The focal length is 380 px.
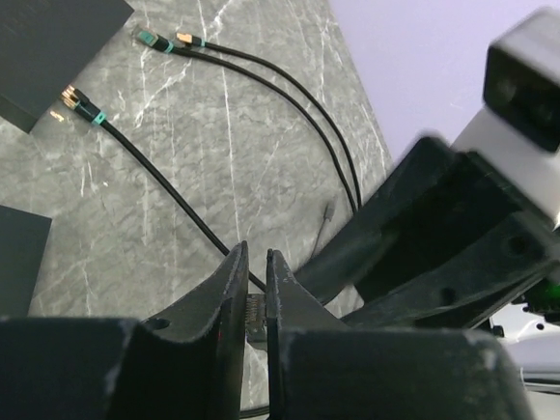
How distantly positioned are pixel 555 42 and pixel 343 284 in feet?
0.432

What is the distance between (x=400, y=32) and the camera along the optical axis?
2.350 ft

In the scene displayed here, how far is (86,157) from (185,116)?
0.398 feet

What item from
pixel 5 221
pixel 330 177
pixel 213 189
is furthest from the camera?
pixel 330 177

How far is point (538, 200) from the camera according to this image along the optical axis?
0.512 ft

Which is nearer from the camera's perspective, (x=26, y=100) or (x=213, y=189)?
(x=26, y=100)

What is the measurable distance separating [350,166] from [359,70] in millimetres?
269

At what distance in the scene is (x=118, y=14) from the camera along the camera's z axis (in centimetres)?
33.3

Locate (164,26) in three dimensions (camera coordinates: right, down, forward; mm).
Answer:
(-125, -199, 405)

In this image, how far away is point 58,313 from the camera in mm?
255

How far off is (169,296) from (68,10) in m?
0.247

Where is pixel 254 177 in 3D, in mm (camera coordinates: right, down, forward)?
(-30, -38, 443)

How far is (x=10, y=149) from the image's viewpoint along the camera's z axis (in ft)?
0.861

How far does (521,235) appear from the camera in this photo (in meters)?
0.142

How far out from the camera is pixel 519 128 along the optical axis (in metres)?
0.160

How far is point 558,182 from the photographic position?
15.1 centimetres

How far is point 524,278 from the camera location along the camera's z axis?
5.59 inches

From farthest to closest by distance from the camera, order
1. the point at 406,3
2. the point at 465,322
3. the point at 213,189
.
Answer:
1. the point at 406,3
2. the point at 213,189
3. the point at 465,322

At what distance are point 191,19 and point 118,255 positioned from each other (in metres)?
0.298

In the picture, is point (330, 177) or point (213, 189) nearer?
point (213, 189)

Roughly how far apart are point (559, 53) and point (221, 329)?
146mm

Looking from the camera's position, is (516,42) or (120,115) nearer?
(516,42)

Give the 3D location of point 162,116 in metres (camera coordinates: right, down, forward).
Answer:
(-0.115, -0.092, 0.369)
